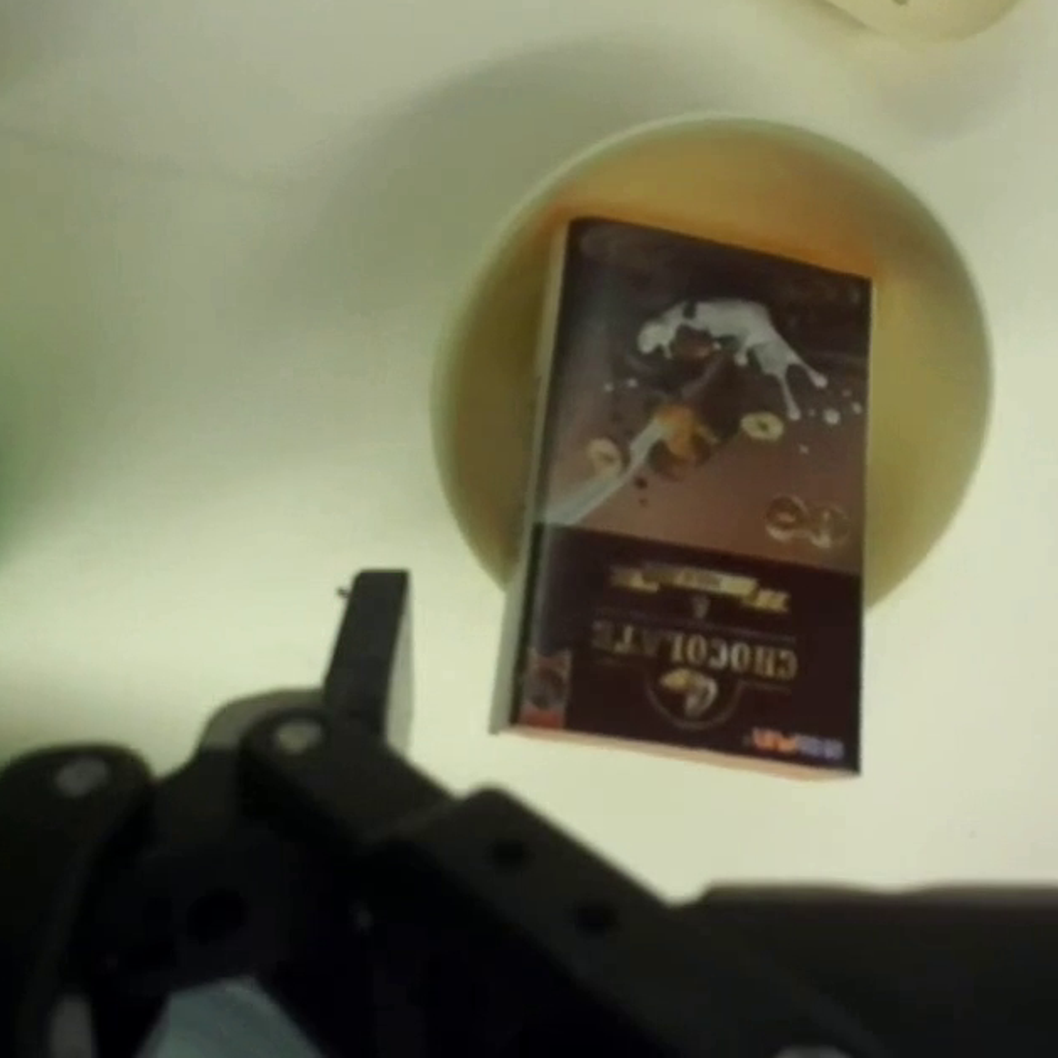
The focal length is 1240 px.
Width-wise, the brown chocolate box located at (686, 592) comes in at 4.3 cm.
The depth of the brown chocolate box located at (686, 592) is 15.5 cm.
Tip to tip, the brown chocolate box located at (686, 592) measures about 6.6 cm.
